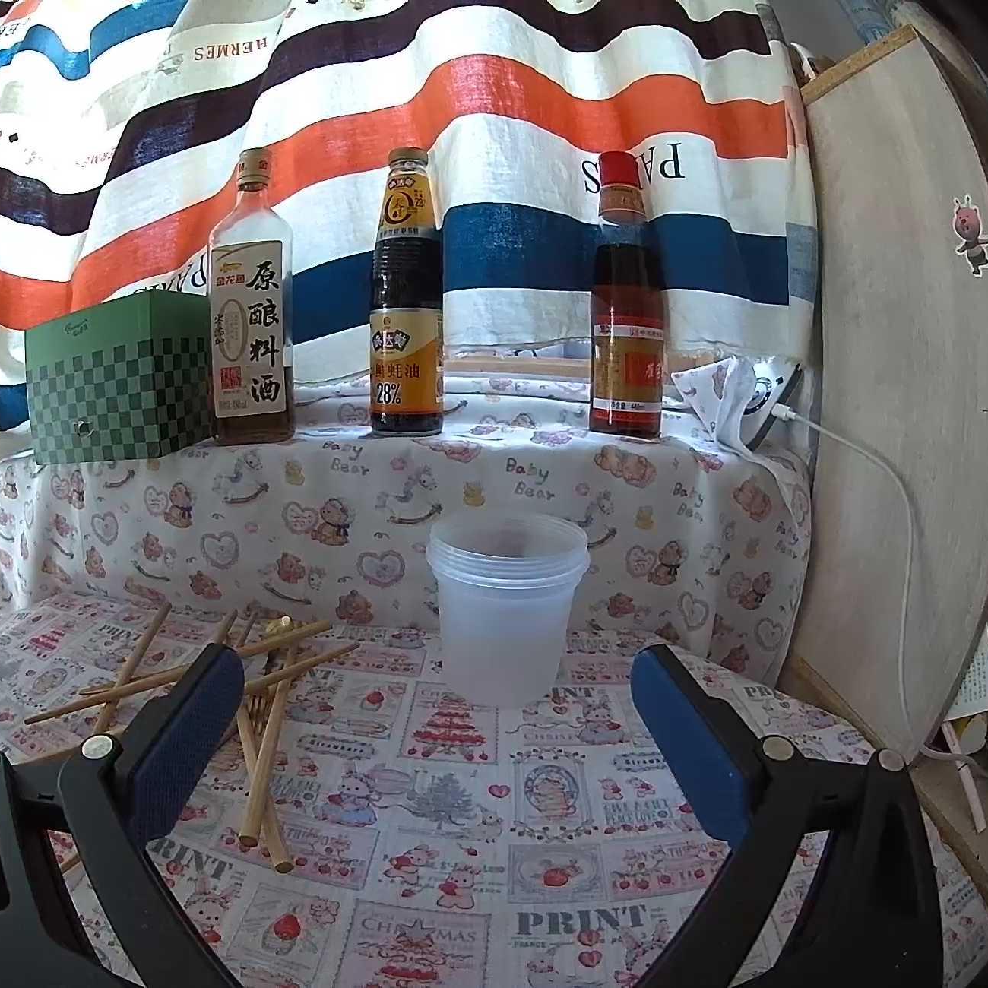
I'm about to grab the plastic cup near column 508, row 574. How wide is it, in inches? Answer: 3.0 in wide.
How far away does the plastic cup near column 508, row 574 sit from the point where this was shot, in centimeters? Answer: The depth is 24.1 cm.
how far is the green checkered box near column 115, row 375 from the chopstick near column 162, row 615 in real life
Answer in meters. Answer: About 0.210 m apart.
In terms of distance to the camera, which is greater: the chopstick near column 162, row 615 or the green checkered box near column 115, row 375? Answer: The chopstick, it's more distant.
